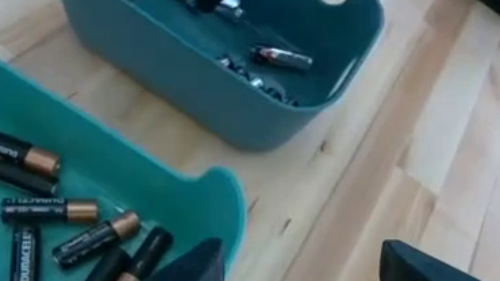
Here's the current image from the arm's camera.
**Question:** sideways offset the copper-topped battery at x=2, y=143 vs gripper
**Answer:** Around 16.0 centimeters to the left.

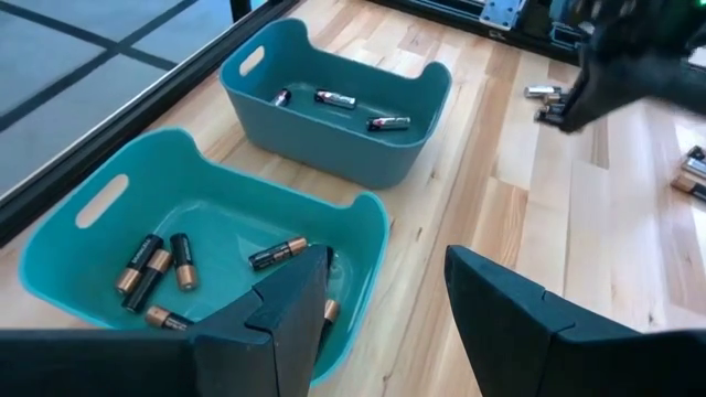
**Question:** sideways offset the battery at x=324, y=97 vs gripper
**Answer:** Around 4.8 centimeters to the left.

